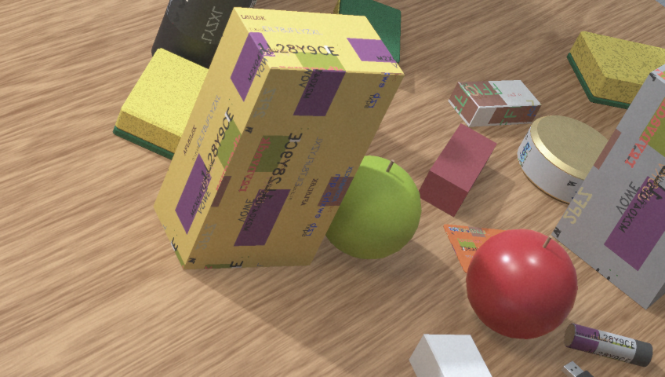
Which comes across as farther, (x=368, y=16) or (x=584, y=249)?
(x=368, y=16)

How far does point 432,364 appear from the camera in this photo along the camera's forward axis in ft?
3.450

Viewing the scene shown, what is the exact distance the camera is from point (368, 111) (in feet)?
3.370

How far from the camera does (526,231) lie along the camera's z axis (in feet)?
3.693

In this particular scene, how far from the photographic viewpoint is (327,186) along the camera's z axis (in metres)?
1.063

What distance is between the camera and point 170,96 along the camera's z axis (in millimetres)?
1166

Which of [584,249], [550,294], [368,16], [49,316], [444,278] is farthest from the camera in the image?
[368,16]

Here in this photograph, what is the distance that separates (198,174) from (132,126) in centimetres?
11.7

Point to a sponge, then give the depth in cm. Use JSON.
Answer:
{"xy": [161, 104], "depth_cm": 115.5}

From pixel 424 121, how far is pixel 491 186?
8.5 centimetres

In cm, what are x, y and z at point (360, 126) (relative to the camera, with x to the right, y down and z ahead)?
(1.8, -4.1, 103.4)

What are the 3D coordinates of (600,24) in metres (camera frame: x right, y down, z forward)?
(0.271, -0.166, 1.587)

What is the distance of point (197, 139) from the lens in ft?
3.427

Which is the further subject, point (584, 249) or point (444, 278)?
point (584, 249)

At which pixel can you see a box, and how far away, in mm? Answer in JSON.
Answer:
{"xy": [494, 103], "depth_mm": 1342}

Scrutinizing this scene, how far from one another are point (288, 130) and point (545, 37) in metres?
0.574

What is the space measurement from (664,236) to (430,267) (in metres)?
0.185

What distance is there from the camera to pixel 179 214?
1067 mm

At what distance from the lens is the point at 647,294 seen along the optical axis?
4.023 ft
